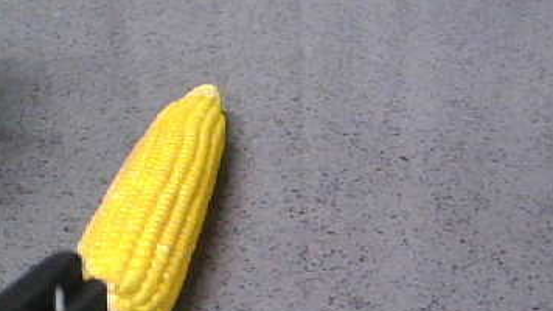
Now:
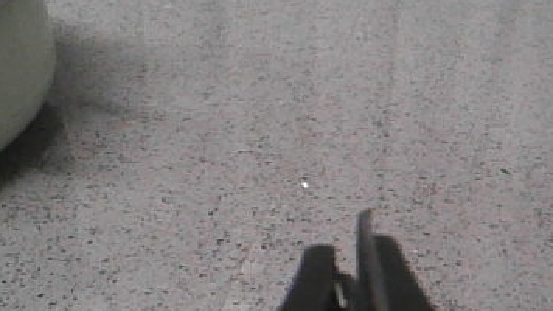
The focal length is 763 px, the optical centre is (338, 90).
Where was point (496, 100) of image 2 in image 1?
[393, 84]
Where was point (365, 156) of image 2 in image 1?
[268, 158]
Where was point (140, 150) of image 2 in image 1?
[38, 177]
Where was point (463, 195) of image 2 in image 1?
[365, 187]
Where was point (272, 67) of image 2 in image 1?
[170, 72]
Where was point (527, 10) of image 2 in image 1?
out of view
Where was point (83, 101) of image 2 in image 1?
out of view
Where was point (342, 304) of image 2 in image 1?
on the gripper
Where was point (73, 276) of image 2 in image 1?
out of view
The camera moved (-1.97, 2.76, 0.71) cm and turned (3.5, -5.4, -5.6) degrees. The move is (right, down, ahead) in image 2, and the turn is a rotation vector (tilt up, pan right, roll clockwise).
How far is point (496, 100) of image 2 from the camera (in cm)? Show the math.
In image 1: (393, 84)
Lens distortion: small
With the camera's turn undone = (393, 84) rotated by (-3.5, 5.4, 5.6) degrees = (464, 140)
Parallax in y = 140 - 100 = 40 px
Pixels from centre = 140 - 90 = 50 px
Depth = (focal length · move down - pixels from centre · move ahead) / parallax = (763 · 2.76 - 50 · 0.71) / 40 = (2105.88 - 35.5) / 40 = 2070.38 / 40 = 51.8 cm
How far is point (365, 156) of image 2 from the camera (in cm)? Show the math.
In image 1: (268, 158)
Lens distortion: small
With the camera's turn undone = (268, 158) rotated by (-3.5, 5.4, 5.6) degrees = (331, 201)
Parallax in y = 201 - 156 = 45 px
Pixels from centre = 201 - 90 = 111 px
Depth = (focal length · move down - pixels from centre · move ahead) / parallax = (763 · 2.76 - 111 · 0.71) / 45 = (2105.88 - 78.81) / 45 = 2027.07 / 45 = 45.0 cm
